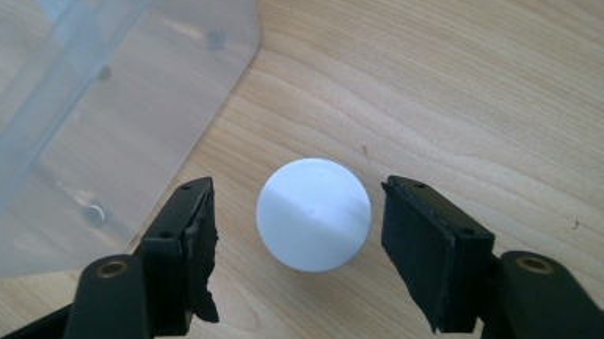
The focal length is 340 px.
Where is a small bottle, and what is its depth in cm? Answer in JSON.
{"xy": [314, 215], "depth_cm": 11.9}
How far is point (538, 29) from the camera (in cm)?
17.6
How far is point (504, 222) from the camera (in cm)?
15.9
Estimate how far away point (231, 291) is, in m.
0.168
